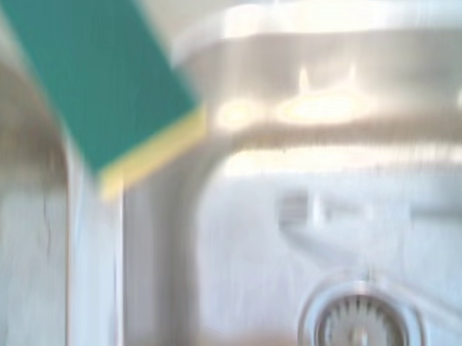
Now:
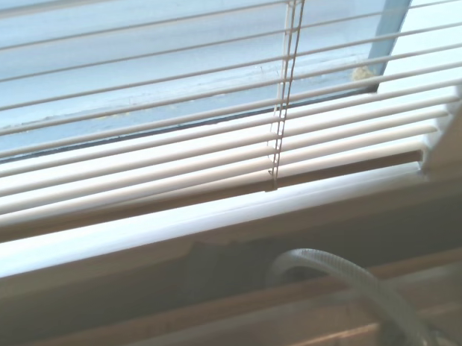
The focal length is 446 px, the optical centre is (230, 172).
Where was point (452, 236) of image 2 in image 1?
out of view
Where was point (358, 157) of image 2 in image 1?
out of view
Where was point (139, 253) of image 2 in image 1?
out of view
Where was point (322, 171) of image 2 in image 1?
out of view
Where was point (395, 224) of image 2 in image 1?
out of view
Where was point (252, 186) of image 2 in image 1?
out of view
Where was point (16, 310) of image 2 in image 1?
out of view
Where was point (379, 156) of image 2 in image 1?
out of view
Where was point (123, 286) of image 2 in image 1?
out of view
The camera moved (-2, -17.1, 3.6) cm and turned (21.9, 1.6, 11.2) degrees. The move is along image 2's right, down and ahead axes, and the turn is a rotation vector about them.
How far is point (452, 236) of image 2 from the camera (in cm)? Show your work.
Match in image 1: out of view, so can't triangulate
Estimated depth: about 51.7 cm
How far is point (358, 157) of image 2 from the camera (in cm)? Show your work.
Match in image 1: out of view, so can't triangulate
Estimated depth: about 42.0 cm
